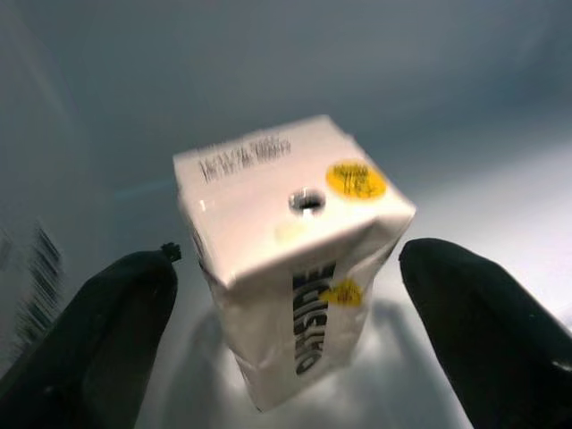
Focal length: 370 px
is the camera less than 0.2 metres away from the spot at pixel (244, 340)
Yes
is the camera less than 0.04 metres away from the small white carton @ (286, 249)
No
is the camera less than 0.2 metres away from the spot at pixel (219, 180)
Yes
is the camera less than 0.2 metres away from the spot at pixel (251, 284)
Yes
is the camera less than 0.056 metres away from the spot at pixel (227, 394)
No
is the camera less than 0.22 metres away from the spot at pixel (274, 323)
Yes
